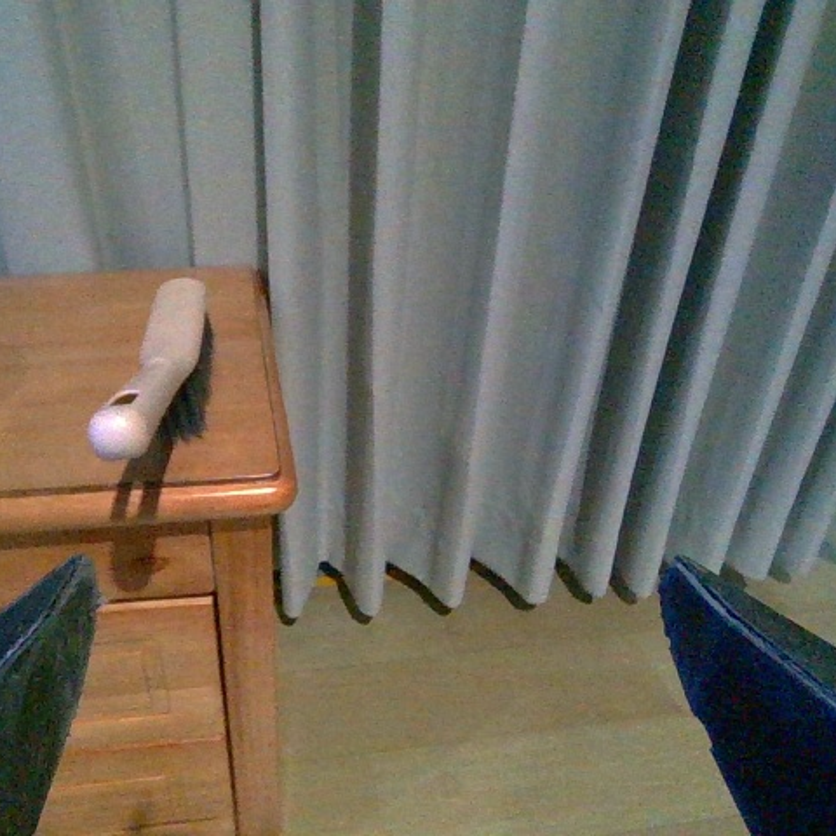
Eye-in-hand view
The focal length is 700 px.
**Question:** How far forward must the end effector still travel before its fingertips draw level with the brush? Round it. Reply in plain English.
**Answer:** About 9 in, forward only.

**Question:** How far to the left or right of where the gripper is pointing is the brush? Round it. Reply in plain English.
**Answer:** Around 3 in to the left.

